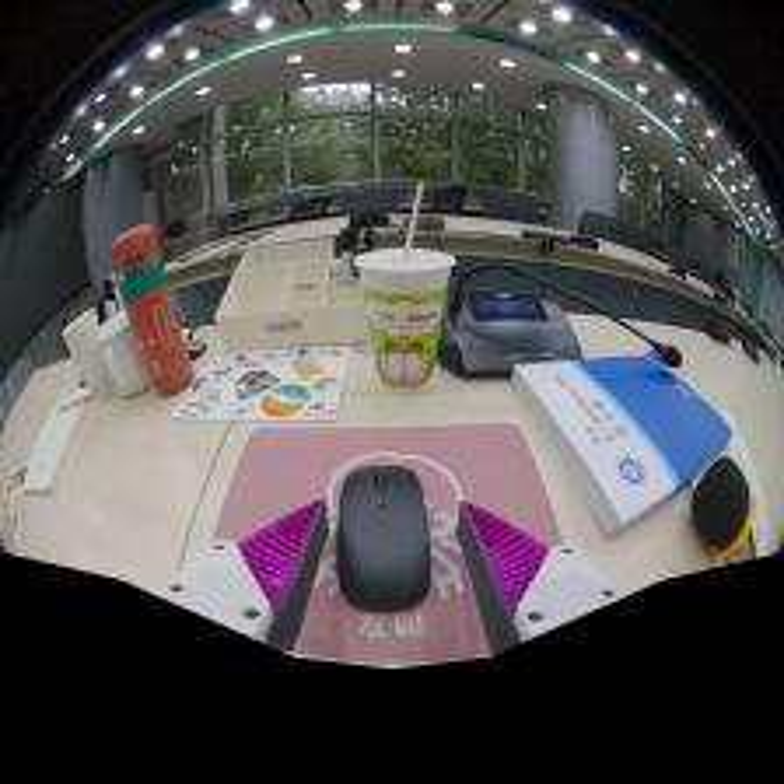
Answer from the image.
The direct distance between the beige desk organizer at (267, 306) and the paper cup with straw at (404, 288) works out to twenty-five centimetres.
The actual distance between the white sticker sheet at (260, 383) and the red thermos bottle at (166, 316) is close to fifteen centimetres.
